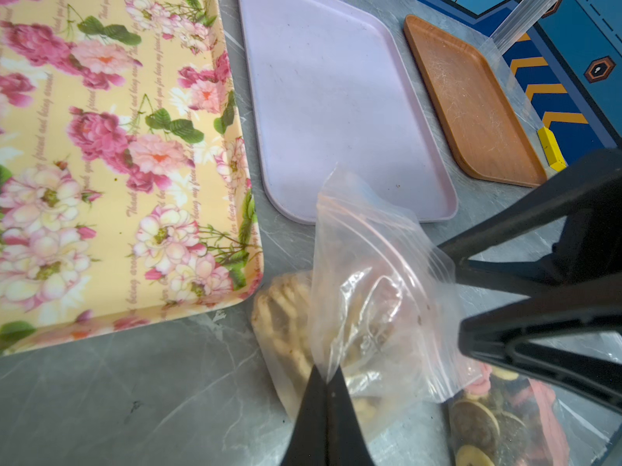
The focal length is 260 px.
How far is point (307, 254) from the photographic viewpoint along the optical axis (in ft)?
0.668

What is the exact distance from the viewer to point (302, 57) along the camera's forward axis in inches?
11.28

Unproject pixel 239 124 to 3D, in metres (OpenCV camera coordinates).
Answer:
(-0.054, -0.078, 0.203)

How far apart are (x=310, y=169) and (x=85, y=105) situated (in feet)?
0.510

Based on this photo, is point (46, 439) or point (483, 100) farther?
point (483, 100)

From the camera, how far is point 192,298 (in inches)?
6.30

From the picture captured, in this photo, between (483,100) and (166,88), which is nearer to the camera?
(166,88)

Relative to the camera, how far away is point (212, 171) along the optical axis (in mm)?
195

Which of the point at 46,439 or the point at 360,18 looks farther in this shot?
the point at 360,18

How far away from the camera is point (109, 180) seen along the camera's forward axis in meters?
0.166

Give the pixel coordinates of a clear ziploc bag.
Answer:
(370, 282)

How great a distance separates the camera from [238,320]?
16.8cm

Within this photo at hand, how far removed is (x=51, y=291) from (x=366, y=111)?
0.294 meters

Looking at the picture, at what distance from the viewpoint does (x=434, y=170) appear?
30.5 cm

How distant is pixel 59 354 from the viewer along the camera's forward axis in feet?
0.439

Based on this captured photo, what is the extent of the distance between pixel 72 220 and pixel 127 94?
0.306 feet

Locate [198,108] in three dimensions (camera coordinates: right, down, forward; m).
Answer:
(-0.087, -0.092, 0.210)

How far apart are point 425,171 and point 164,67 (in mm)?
270
